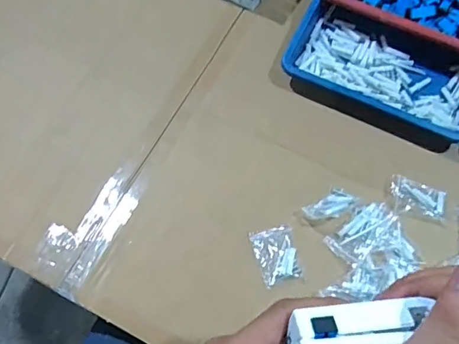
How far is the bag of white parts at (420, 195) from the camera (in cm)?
52.0
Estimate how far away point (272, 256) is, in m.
0.497
